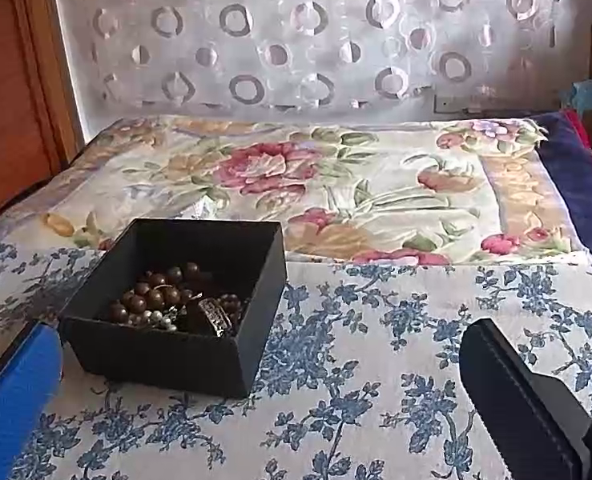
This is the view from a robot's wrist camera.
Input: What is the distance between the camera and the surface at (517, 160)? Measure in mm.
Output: From the viewpoint of this photo, the surface at (517, 160) is 1190mm away.
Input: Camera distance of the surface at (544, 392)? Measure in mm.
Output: Relative to the camera, the surface at (544, 392) sits at a depth of 80mm.
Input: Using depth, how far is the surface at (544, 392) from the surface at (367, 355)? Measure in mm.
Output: The distance from the surface at (544, 392) to the surface at (367, 355) is 257mm.
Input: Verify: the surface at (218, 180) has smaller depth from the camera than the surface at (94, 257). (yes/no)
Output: No
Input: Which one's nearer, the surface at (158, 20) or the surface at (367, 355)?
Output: From the camera's viewpoint, the closer of the surface at (158, 20) and the surface at (367, 355) is the surface at (367, 355).
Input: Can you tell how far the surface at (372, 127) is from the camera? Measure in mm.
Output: The camera sees the surface at (372, 127) at a depth of 1437mm.
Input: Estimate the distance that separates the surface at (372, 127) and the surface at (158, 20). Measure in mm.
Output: The estimated distance from the surface at (158, 20) to the surface at (372, 127) is 1244mm.
